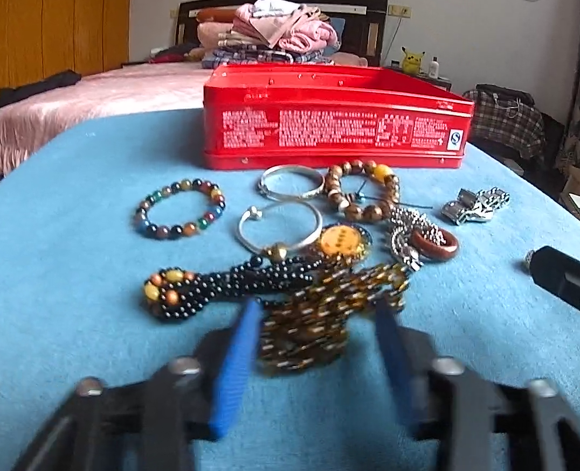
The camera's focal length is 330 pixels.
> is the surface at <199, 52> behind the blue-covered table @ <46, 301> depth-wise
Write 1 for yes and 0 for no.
1
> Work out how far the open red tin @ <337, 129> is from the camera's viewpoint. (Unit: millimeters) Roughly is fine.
255
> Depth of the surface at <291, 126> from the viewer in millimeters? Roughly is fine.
249
